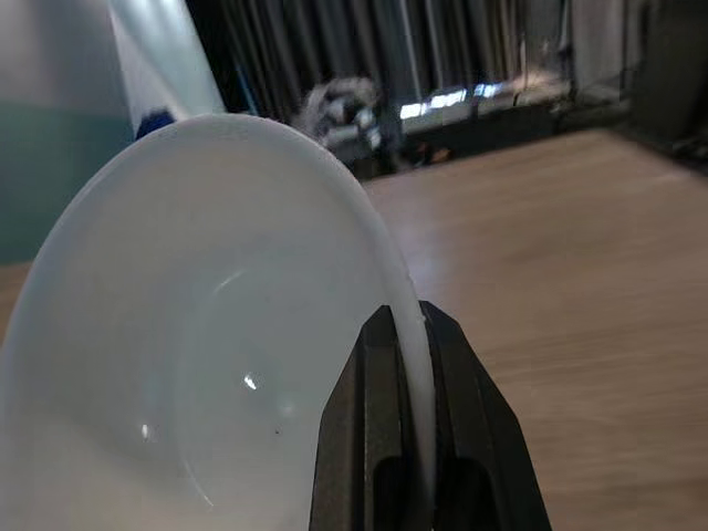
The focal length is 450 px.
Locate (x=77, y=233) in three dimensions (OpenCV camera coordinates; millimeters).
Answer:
(-87, -8, 141)

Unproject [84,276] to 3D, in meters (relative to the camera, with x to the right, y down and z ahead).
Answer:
(-0.087, 0.005, 0.146)

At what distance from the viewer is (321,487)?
0.210 feet

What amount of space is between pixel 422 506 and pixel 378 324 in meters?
0.03

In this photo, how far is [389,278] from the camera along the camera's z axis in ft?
0.27

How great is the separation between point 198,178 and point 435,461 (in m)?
0.10

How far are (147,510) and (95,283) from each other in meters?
0.07

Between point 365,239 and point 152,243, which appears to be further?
point 152,243

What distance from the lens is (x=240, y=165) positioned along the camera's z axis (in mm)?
124

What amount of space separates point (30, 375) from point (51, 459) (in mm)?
27

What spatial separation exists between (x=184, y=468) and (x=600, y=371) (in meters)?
0.20

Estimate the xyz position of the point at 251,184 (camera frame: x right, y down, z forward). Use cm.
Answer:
(-2.9, -2.1, 12.6)

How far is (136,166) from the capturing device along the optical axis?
5.15 inches

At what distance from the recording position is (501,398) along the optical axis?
0.237ft

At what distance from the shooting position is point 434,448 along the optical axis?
72 millimetres

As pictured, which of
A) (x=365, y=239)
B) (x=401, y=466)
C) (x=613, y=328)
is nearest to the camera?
(x=401, y=466)

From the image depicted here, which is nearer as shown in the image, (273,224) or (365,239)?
(365,239)

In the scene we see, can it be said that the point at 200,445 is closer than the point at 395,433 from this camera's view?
No

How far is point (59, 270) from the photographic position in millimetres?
143

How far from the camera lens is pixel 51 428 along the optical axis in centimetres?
14.1

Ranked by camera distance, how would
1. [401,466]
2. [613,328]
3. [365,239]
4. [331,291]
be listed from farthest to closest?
1. [613,328]
2. [331,291]
3. [365,239]
4. [401,466]

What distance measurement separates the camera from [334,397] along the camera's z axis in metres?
0.07

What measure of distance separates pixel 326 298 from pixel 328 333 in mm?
10
